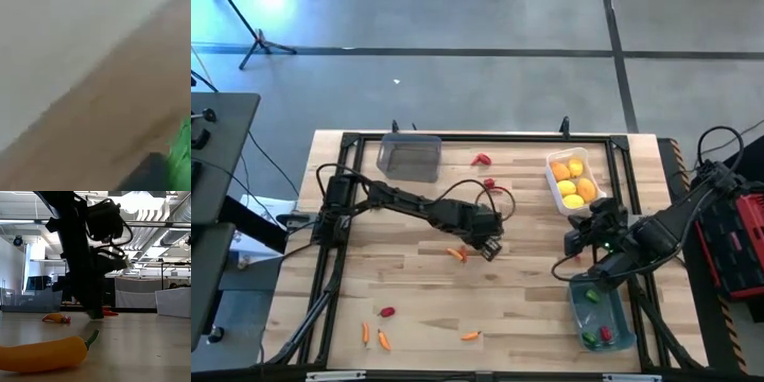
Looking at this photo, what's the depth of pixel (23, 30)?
approx. 113 mm
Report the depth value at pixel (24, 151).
approx. 115 mm
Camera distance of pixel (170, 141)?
approx. 115 mm
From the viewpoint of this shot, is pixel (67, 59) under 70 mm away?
no
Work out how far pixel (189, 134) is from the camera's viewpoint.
approx. 99 mm
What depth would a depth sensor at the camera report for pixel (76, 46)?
approx. 113 mm
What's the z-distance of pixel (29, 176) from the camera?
approx. 115 mm
